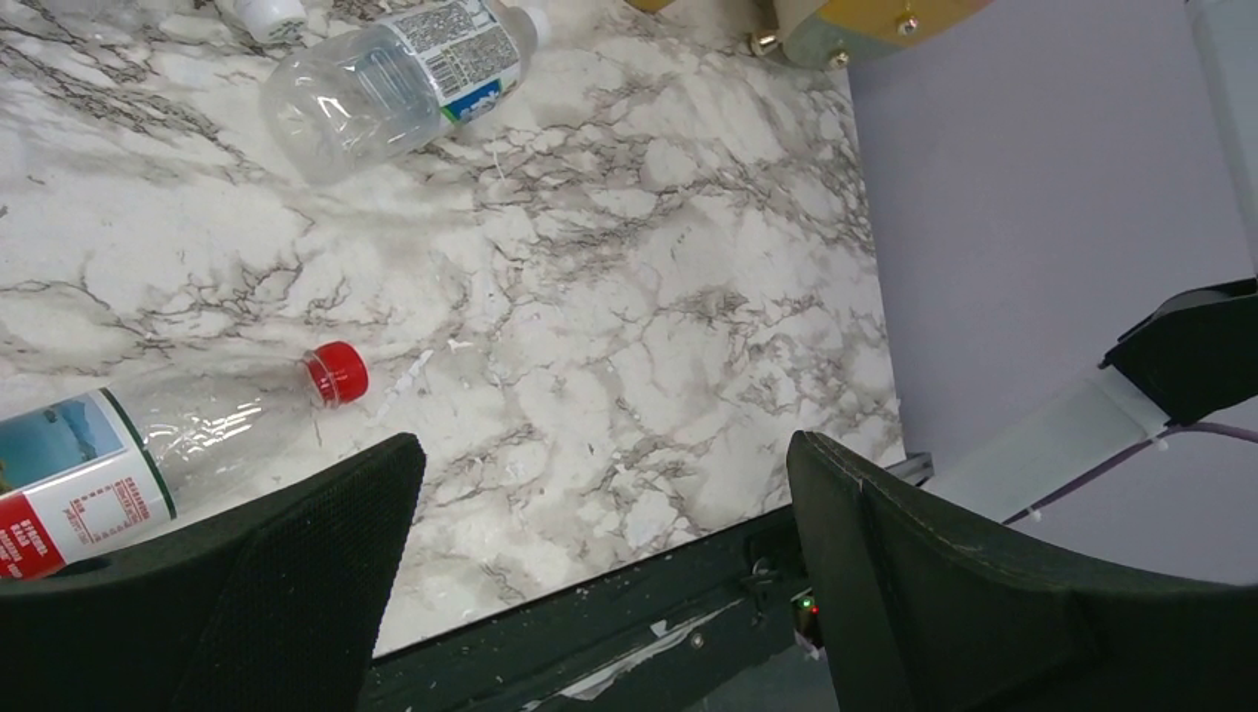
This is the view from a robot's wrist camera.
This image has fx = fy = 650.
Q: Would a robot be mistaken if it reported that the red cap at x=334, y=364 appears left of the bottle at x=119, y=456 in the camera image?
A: yes
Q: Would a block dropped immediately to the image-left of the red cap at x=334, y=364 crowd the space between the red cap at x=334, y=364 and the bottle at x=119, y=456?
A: yes
